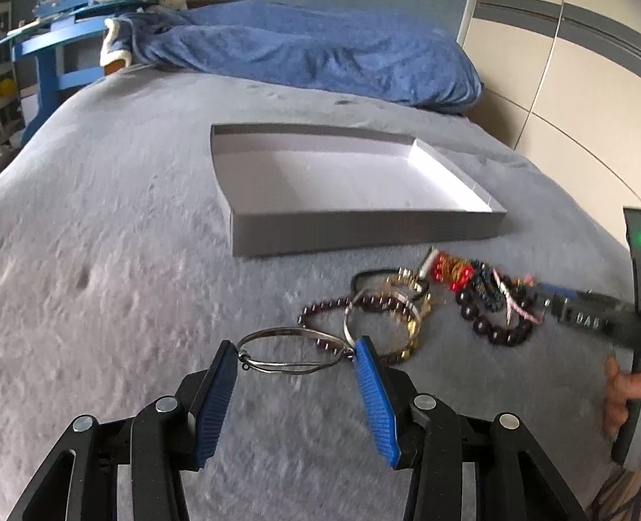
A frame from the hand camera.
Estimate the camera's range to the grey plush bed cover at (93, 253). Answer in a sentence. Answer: Looking through the camera, the grey plush bed cover at (93, 253) is about 6.9 in away.
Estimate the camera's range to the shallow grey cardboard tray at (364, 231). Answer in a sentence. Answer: Looking through the camera, the shallow grey cardboard tray at (364, 231) is about 8.7 in away.
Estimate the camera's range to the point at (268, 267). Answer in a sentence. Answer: Looking through the camera, the point at (268, 267) is about 7.9 in away.
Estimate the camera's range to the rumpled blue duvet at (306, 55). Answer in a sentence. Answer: Looking through the camera, the rumpled blue duvet at (306, 55) is about 32.7 in away.
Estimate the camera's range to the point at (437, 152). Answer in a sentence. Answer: Looking through the camera, the point at (437, 152) is about 14.8 in away.
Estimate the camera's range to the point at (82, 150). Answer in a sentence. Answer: Looking through the camera, the point at (82, 150) is about 10.8 in away.
